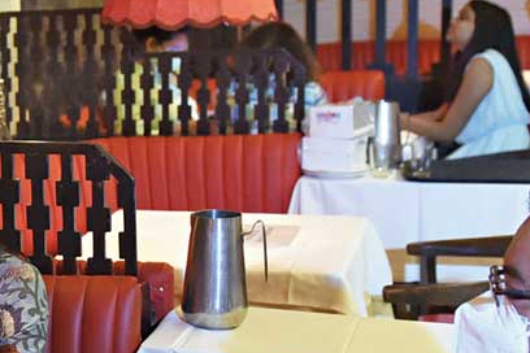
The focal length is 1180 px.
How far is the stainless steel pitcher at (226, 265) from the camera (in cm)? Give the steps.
Endpoints: (224, 210), (224, 330)
Actual span ~ 28.3 cm
Span in the image = 330 - 210 = 120 px
Distance from the camera = focal length * actual span / span in the image = 1180 * 28.3 / 120 = 278.3 cm
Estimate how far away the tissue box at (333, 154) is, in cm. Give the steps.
Endpoints: (299, 156), (367, 157)
Actual span ~ 27.2 cm
Span in the image = sqrt((367 - 299)**2 + (157 - 156)**2) = 68 px
Distance from the camera = focal length * actual span / span in the image = 1180 * 27.2 / 68 = 472.0 cm
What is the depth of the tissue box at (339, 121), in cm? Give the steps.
Endpoints: (304, 124), (374, 115)
Actual span ~ 28.2 cm
Span in the image = sqrt((374 - 304)**2 + (124 - 115)**2) = 71 px
Distance from the camera = focal length * actual span / span in the image = 1180 * 28.2 / 71 = 468.7 cm
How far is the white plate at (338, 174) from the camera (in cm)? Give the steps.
Endpoints: (302, 174), (366, 175)
Actual span ~ 25.8 cm
Span in the image = sqrt((366 - 302)**2 + (175 - 174)**2) = 64 px
Distance from the camera = focal length * actual span / span in the image = 1180 * 25.8 / 64 = 475.7 cm
